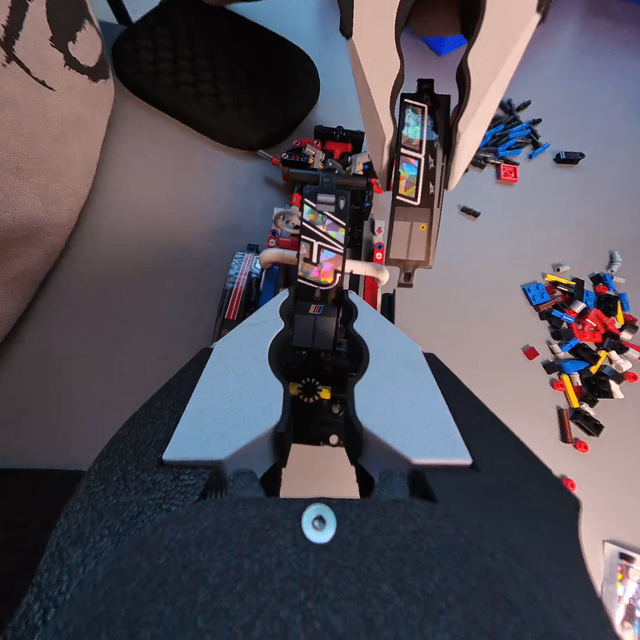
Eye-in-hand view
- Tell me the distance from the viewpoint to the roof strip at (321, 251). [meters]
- 0.138 meters
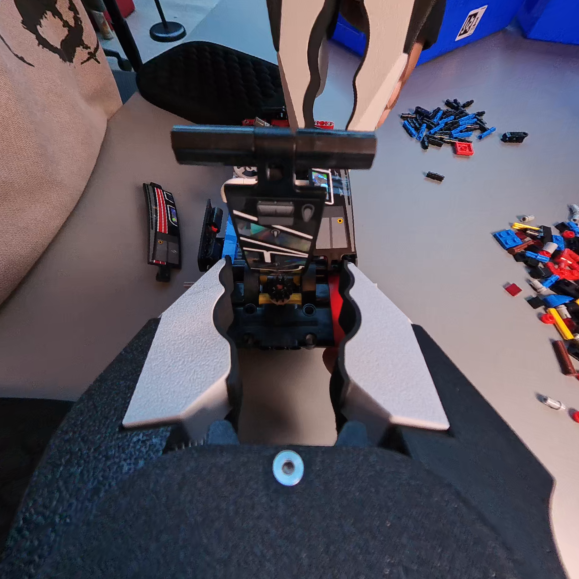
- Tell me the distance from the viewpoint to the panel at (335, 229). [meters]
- 0.144 meters
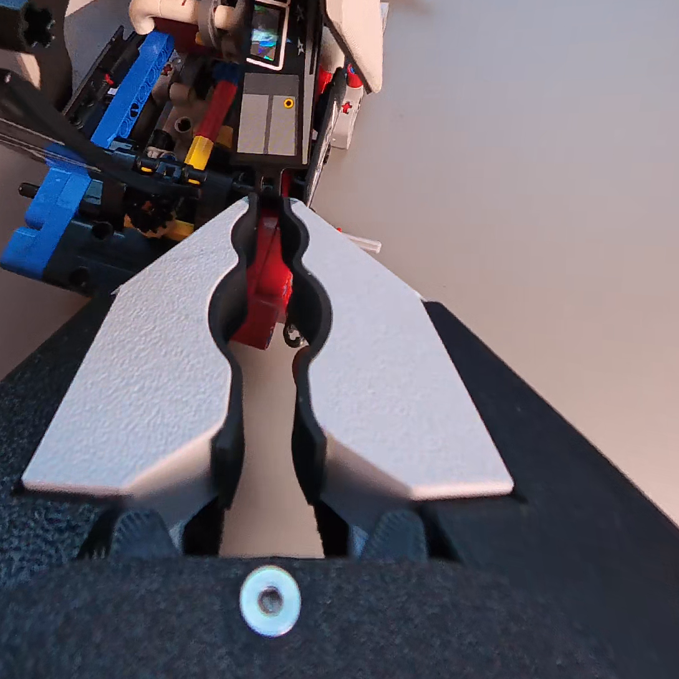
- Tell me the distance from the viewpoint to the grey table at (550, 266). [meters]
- 0.200 meters
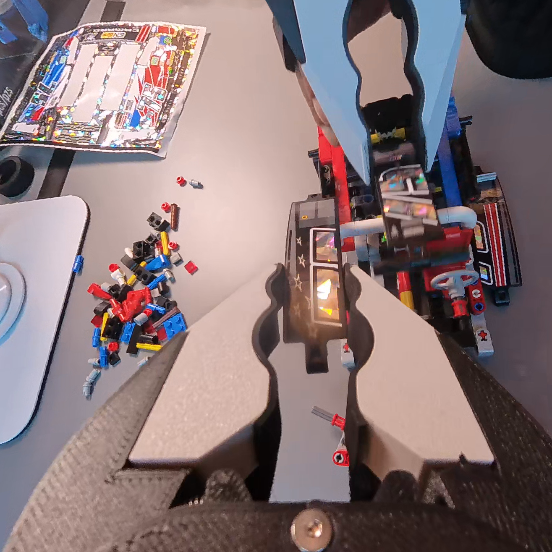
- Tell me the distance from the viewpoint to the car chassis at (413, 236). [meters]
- 0.149 meters
